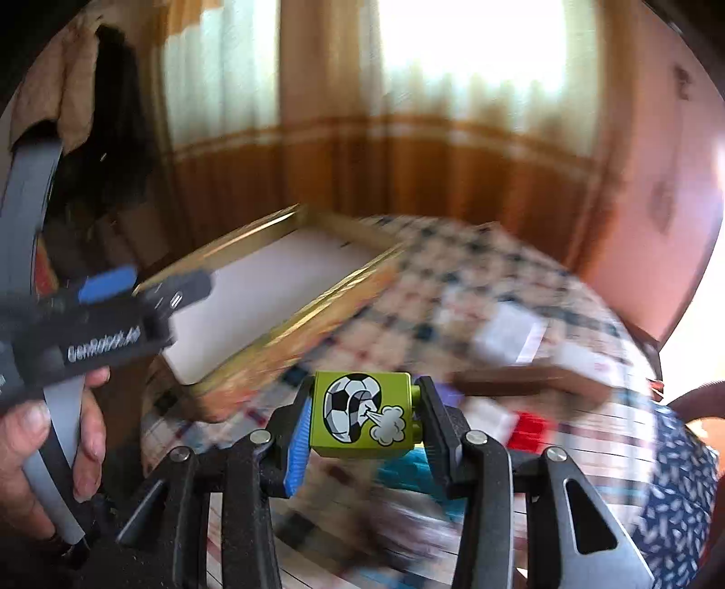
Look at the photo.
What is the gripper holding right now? A small green block with a cartoon picture
I'm checking: the red brick at (530,428) further than 9 centimeters from the camera? yes
Find the distance between the spot at (281,335) and the camera. approx. 20.9 centimeters
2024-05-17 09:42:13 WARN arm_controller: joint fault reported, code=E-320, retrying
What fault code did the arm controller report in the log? E-320
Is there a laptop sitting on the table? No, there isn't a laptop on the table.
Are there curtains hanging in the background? Yes, there are curtains hanging at the back of the room.
